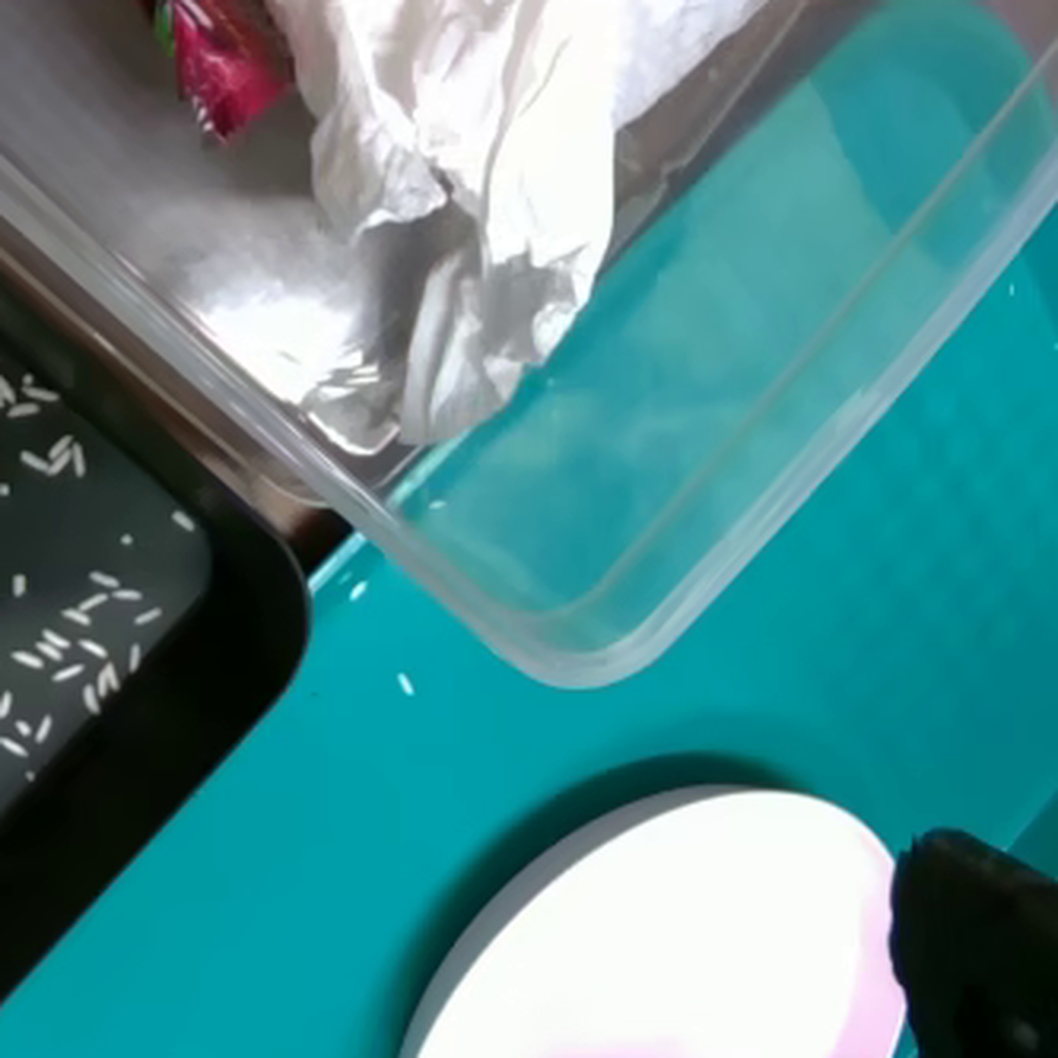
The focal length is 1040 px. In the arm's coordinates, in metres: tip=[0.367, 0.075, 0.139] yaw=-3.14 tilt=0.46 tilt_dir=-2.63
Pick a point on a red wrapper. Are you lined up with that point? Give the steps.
Red wrapper: pixel (230, 77)
Going straight down, the gripper lands at: (129, 510)
Error right in the picture ~ 0.009 m
Error up in the picture ~ 0.082 m
Picture right, in the arm's axes = (cos(yaw), sin(yaw)) = (cos(-3.14), sin(-3.14)) = (-1.000, -0.002)
Picture up, in the arm's axes = (-sin(yaw), cos(yaw)) = (0.002, -1.000)
Move = error right * picture right + error up * picture up = 0.009 * (-1.000, -0.002) + 0.082 * (0.002, -1.000) = (-0.009, -0.082) m
Goal = tip + move = (0.367, 0.075) + (-0.009, -0.082) = (0.358, -0.007) m
Length of the move = sqrt((-0.009)**2 + (-0.082)**2) = 0.082 m
Lined up (within 0.02 m)? 0.082 >= 0.02, so no
